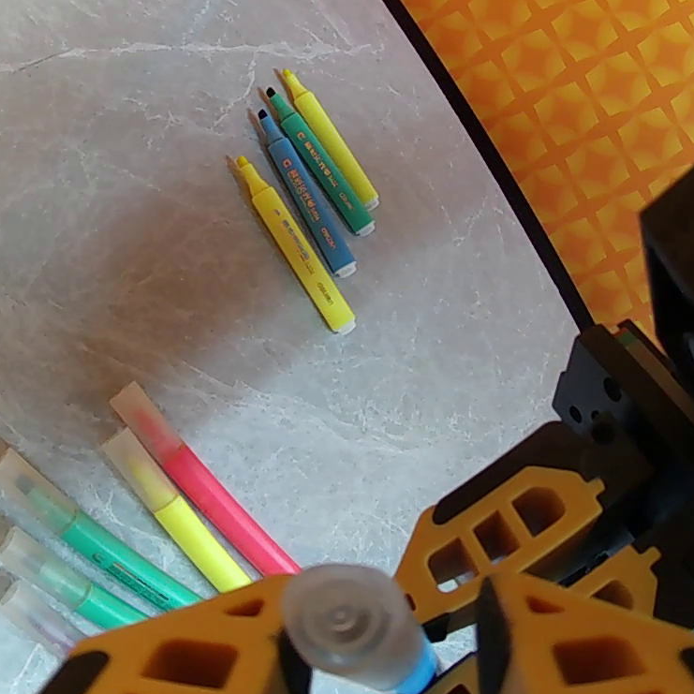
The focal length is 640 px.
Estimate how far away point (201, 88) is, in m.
0.377
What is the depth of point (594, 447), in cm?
14.6
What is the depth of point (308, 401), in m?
0.341
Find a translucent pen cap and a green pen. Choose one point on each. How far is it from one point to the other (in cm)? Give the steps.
Translucent pen cap: pixel (10, 471), depth ≈ 19.4 cm
Green pen: pixel (314, 155), depth ≈ 42.2 cm
Offset in the image plane ≈ 18.0 cm
Depth offset = 42.2 − 19.4 = 22.8 cm
Total distance = √(offset in the image plane² + depth offset²) = √(18.0² + 22.8²) = 29.0 cm
